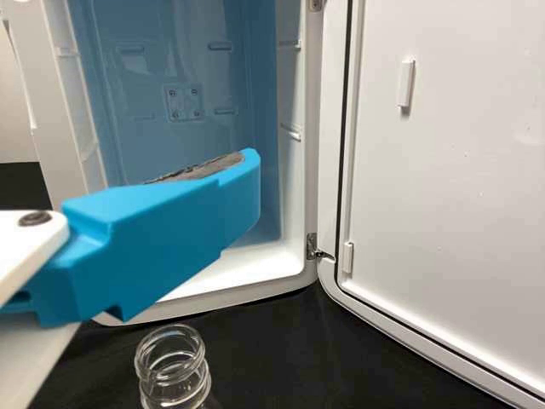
[request] The flask at (172, 367) vs the door at (443, 170): is the first one nearer the camera?
[reply] yep
[request] From this vantage point, how far off is the point at (129, 135)? (in inches)
[reply] 20.1 in
[request] Which of the point at (506, 86) and the incubator at (187, 102) is at the greater distance from the camera?
[reply] the incubator at (187, 102)
[request] From where this photo was taken, how far away is the point at (249, 273)? (in inches)
[reply] 17.5 in
[request] Compute the depth of the point at (466, 273) in camera coordinates. (in inches)
[reply] 11.6 in
